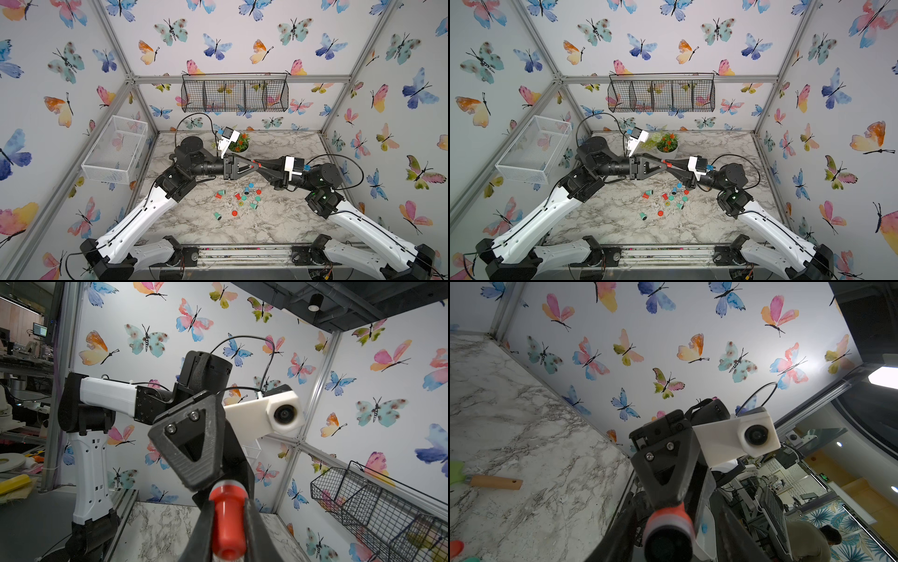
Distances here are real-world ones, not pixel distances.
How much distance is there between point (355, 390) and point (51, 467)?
47.34 inches

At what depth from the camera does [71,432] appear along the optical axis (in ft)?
1.12

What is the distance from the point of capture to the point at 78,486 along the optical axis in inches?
13.77

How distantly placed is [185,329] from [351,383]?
0.73 m

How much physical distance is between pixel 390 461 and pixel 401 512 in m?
0.14

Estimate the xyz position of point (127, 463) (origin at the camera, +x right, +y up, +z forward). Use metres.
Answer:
(-0.422, -0.174, 0.680)

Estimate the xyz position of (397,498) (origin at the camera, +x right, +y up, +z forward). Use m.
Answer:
(0.489, -0.205, 0.444)

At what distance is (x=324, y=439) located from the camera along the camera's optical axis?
730 millimetres

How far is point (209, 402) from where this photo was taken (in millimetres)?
129

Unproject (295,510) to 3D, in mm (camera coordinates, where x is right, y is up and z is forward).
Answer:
(355, -425, 797)

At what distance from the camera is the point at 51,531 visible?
0.45 meters

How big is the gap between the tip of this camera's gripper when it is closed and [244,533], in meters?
0.03

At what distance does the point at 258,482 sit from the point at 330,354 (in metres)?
0.71

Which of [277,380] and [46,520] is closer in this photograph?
[46,520]

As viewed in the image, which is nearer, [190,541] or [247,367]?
[190,541]

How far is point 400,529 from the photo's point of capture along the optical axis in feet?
1.40

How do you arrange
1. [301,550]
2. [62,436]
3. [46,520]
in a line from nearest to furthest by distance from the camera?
[46,520] < [62,436] < [301,550]

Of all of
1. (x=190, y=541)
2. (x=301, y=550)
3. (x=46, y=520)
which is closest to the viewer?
(x=190, y=541)

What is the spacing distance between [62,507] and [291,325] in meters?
1.13

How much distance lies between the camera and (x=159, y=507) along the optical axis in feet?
2.17

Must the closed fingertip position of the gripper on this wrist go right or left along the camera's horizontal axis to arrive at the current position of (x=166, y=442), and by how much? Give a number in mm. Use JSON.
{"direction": "left", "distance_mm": 42}

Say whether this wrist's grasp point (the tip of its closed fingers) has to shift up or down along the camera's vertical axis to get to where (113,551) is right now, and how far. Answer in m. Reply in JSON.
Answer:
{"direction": "down", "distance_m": 0.310}

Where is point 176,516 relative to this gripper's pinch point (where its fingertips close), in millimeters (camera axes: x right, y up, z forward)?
(-201, -318, 556)

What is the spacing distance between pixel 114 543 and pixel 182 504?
333 mm

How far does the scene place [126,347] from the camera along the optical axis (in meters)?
0.58

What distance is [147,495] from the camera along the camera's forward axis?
0.73 meters
